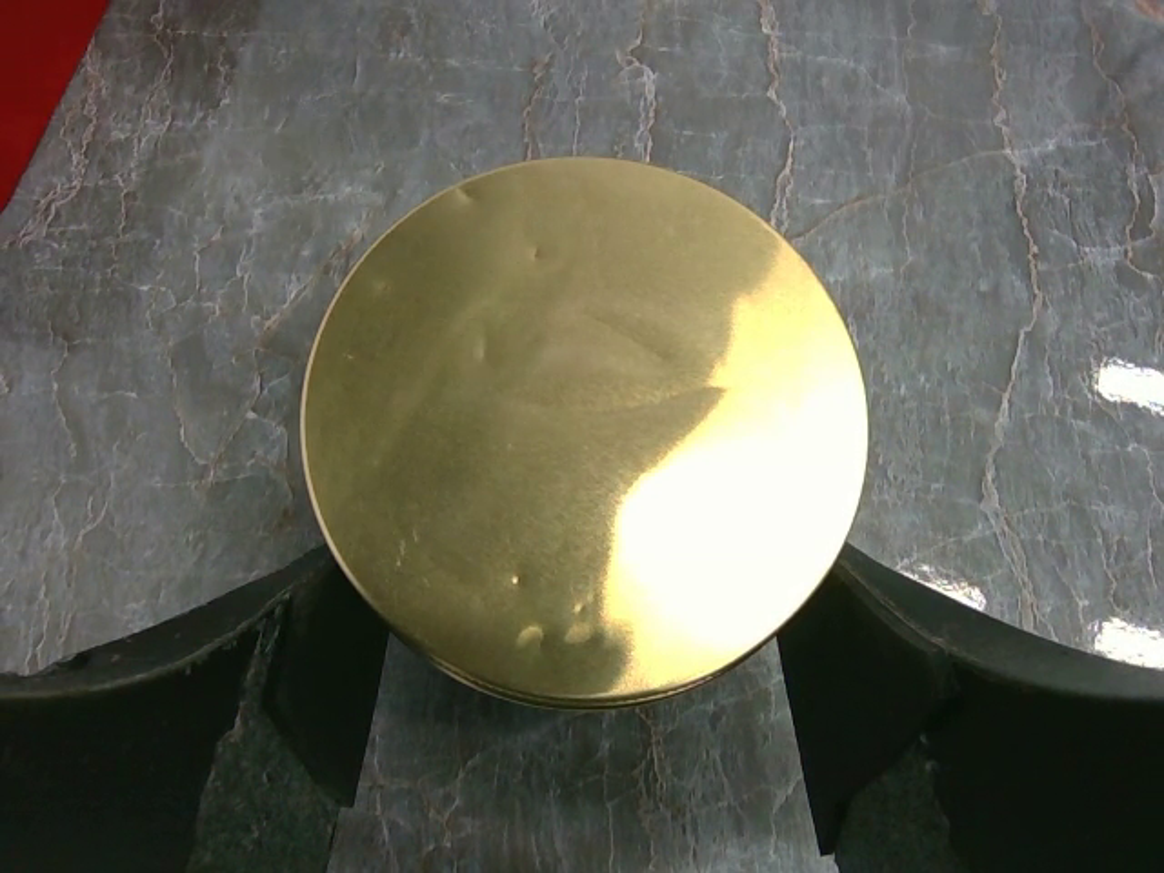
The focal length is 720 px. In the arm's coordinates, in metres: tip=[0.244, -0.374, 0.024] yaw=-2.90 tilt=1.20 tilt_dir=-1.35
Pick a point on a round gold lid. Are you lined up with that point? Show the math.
Round gold lid: pixel (584, 395)
Going straight down, the gripper lands at: (585, 527)
Offset right in the picture ≈ -0.001 m
Offset up in the picture ≈ 0.008 m
Picture right, in the arm's axes = (cos(yaw), sin(yaw)) = (cos(-2.90), sin(-2.90)) = (-0.971, -0.239)
Picture up, in the arm's axes = (-sin(yaw), cos(yaw)) = (0.239, -0.971)
Move = offset right × picture right + offset up × picture up = -0.001 × (-0.971, -0.239) + 0.008 × (0.239, -0.971) = (0.003, -0.008) m
New position = tip + move = (0.244, -0.374) + (0.003, -0.008) = (0.247, -0.382) m
Length of the move = √(0.003² + (-0.008)²) = 0.009 m
Lined up (within 0.02 m)? 0.009 < 0.02, so yes
